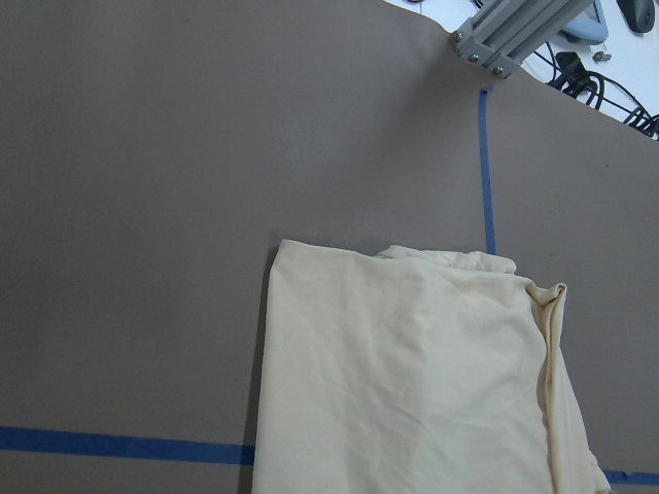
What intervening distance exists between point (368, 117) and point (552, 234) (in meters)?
0.211

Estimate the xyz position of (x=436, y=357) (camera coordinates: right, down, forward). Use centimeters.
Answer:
(7.5, 7.7, 34.1)

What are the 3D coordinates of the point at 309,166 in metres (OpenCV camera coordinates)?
(-0.015, -0.062, 0.352)

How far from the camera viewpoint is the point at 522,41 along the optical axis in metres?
0.454

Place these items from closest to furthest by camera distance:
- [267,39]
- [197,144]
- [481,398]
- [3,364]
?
[3,364] < [197,144] < [481,398] < [267,39]

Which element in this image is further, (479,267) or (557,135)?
(557,135)

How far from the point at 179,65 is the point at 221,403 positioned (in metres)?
0.227

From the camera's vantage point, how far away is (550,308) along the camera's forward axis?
1.310 feet

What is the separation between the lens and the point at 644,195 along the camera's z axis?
0.555m

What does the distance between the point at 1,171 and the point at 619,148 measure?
60.8cm

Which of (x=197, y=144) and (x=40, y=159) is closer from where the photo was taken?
(x=40, y=159)

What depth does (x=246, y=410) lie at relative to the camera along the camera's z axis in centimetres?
27.4

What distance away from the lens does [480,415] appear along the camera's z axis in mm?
341

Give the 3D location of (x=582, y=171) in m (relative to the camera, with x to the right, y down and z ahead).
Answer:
(0.270, -0.084, 0.512)

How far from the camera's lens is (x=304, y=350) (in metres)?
0.301

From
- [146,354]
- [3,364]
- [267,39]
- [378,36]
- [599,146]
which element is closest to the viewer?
[3,364]

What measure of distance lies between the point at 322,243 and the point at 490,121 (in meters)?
0.241

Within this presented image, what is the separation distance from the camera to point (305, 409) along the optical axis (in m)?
0.289

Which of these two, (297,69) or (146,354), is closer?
(146,354)

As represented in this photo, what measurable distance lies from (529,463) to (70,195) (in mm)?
350

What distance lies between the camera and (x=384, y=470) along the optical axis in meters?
0.291

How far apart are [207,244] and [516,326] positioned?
0.248 m

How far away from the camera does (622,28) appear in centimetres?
94.5
